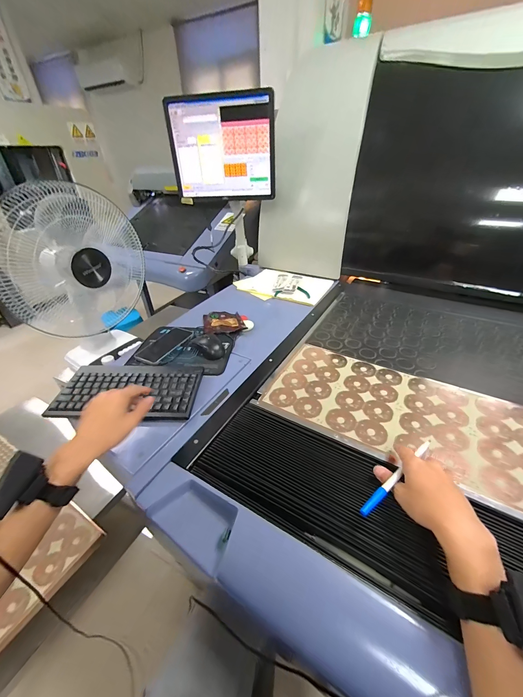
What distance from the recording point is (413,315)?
0.854 m

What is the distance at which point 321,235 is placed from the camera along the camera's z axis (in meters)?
1.079

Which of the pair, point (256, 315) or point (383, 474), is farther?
point (256, 315)

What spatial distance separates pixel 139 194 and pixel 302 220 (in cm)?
182.2

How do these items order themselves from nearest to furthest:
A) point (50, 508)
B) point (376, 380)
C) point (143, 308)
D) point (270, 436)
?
point (50, 508), point (270, 436), point (376, 380), point (143, 308)

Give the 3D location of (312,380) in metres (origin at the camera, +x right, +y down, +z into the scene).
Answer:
(0.117, 0.073, 0.626)

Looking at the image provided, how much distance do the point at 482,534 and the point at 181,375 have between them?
545 millimetres

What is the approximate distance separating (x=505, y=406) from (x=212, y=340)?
25.57 inches

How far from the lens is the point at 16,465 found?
32.3cm

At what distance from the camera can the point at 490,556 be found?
27.7cm

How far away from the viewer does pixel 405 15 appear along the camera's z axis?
4.194ft

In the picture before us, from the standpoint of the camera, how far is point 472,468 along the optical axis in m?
0.447

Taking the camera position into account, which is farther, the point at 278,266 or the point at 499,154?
the point at 499,154

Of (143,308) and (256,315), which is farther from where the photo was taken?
(143,308)

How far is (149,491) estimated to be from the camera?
430mm

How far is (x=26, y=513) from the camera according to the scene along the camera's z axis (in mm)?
342

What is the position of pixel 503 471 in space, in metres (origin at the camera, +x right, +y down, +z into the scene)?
(0.389, 0.198, 0.440)

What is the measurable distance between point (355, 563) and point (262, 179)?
1.086 meters

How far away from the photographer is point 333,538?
1.262 feet

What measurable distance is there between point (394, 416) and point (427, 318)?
448mm

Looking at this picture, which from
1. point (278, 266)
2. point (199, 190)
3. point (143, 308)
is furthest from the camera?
point (143, 308)

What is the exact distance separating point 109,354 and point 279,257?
31.68 inches

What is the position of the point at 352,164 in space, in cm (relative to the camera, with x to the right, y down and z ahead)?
(31.1, -62.9, 93.4)
